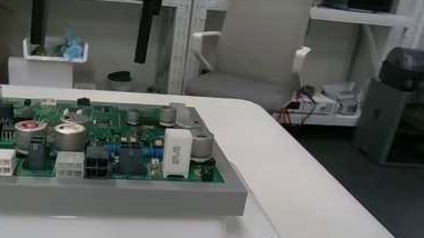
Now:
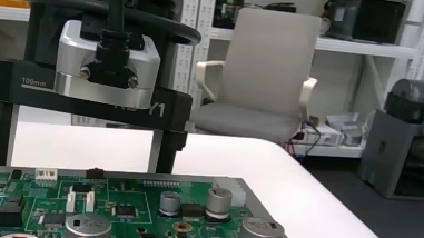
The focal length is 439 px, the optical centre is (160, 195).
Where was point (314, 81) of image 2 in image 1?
[307, 50]
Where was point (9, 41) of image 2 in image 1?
[10, 15]
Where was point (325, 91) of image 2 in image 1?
[322, 61]
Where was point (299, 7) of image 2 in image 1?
out of view
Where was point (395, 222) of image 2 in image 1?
[385, 187]
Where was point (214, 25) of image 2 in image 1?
out of view
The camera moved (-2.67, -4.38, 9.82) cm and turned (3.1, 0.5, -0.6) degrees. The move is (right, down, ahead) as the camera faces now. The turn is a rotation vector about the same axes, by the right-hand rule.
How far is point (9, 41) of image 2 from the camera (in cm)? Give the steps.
In image 1: (10, 15)
Lens distortion: small
With the camera's turn undone = (10, 15) rotated by (-3.1, -0.5, 0.6) degrees = (11, 40)
Parallax in x = 11 - 9 = 2 px, too small to triangulate
Depth by eye: about 244.6 cm
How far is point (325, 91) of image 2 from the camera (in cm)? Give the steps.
In image 1: (322, 61)
Lens distortion: small
With the camera's turn undone = (322, 61) rotated by (-3.1, -0.5, 0.6) degrees = (317, 89)
Parallax in x = 317 - 325 = -8 px, too small to triangulate
Depth by eye: about 294.3 cm
